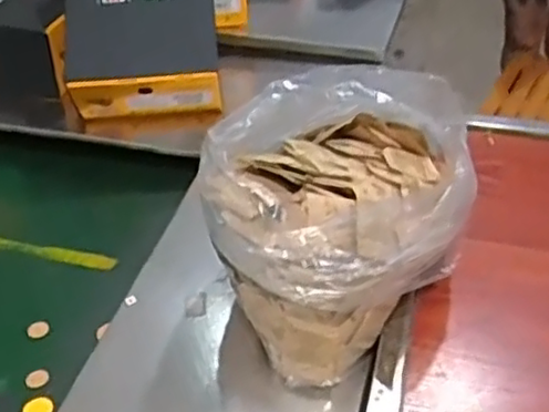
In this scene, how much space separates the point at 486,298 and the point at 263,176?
252 millimetres

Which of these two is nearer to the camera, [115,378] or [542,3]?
[115,378]

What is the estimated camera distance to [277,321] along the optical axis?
2.221ft

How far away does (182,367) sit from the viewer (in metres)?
0.727

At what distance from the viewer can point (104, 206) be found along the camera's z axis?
1132 millimetres

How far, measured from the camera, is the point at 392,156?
787 mm

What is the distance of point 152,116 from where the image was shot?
1052 mm

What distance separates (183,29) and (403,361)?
1.825ft

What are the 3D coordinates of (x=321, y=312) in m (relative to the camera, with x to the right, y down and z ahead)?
(0.042, 0.095, 0.658)

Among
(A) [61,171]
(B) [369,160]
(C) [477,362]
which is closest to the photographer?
(C) [477,362]

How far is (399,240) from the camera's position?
0.658 m

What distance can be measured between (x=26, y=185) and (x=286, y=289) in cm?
67.7

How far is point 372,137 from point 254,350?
0.839ft

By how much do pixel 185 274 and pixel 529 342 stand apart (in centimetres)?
35.9

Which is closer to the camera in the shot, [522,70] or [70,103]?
[70,103]

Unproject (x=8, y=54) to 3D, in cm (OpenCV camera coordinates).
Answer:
(-38.9, -22.1, 108.3)

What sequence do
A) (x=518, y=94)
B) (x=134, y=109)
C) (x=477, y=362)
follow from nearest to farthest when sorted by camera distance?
1. (x=477, y=362)
2. (x=134, y=109)
3. (x=518, y=94)

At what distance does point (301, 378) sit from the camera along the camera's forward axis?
27.08 inches

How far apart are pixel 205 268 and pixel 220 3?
1.803 feet

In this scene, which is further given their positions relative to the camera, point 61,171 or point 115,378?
point 61,171

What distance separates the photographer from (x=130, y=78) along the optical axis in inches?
39.82

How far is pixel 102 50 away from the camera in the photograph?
1004 mm

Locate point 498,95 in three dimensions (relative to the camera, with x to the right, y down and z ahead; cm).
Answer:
(40.3, -19.8, 133.7)
